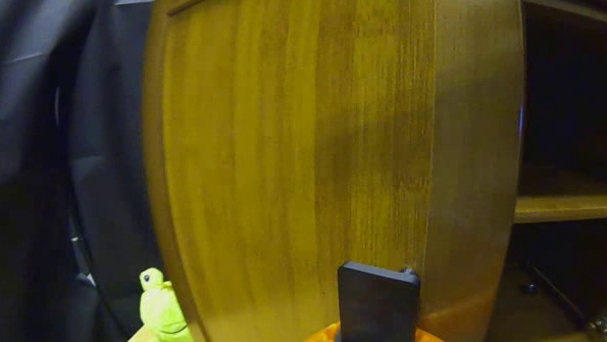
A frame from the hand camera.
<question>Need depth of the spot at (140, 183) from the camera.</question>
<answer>64.4 cm</answer>
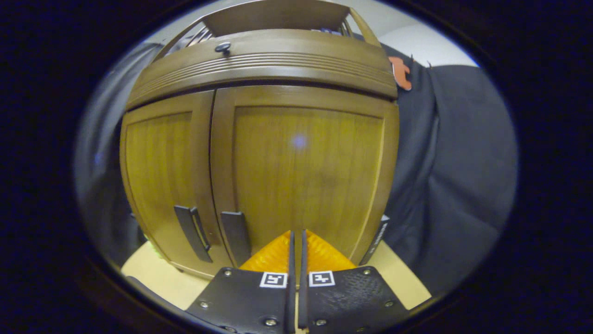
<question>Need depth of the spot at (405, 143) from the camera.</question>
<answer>31.5 cm</answer>
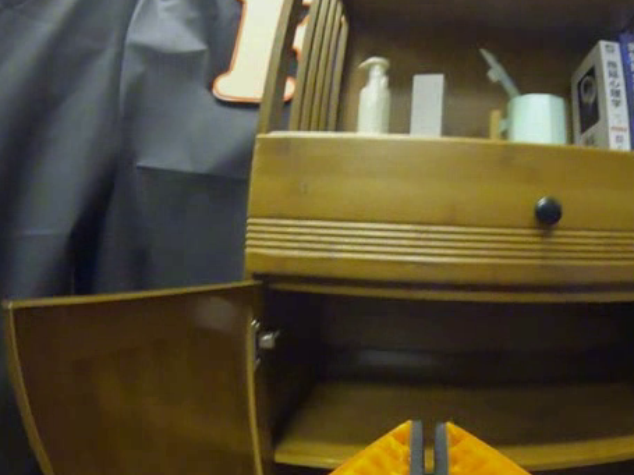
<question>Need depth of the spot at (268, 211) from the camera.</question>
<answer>40.9 cm</answer>
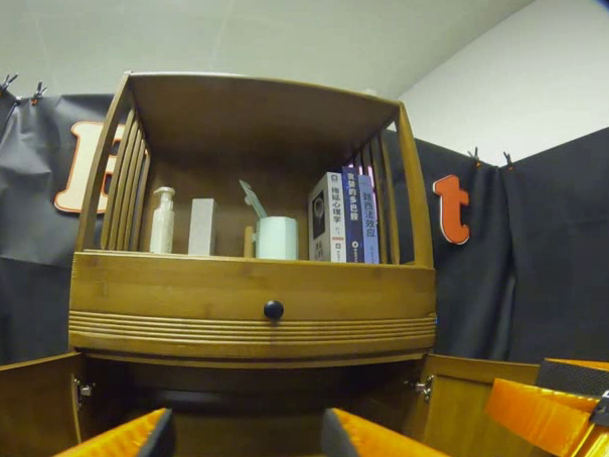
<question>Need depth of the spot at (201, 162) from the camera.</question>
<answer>83.2 cm</answer>
